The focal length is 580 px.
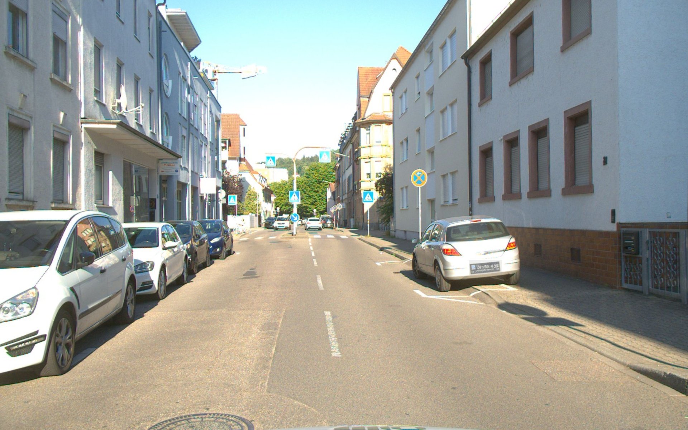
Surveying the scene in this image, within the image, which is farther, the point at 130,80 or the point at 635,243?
the point at 130,80

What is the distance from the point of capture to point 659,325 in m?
8.11

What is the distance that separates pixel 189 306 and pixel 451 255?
204 inches

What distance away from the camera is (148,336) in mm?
7639

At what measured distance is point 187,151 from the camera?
34.8 metres

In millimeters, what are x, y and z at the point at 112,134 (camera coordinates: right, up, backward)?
(-7530, 2341, -18362)

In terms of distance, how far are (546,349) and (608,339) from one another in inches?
40.1

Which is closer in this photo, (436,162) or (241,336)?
(241,336)

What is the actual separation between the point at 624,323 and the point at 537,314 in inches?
52.4

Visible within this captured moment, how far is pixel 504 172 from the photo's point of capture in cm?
1750

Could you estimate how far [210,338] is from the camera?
7.44 m

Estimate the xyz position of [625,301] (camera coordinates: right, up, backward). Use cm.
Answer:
(474, -146, -992)

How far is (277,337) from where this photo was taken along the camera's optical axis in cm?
745

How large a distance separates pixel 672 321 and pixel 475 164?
1251 centimetres

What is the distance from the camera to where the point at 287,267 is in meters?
17.9

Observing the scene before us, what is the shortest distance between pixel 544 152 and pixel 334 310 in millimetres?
8202

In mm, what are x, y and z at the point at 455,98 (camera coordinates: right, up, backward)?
(4293, 4358, -23344)

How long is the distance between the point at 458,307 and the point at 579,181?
5.15 m

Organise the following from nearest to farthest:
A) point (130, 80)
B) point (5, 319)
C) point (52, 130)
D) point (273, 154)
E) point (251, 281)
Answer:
point (5, 319) < point (251, 281) < point (52, 130) < point (130, 80) < point (273, 154)

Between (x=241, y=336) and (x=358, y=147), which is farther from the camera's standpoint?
(x=358, y=147)

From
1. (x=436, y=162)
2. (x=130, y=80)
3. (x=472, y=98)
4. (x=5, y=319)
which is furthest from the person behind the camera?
(x=436, y=162)

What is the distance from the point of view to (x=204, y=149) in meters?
41.8

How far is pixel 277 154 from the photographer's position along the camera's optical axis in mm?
47336
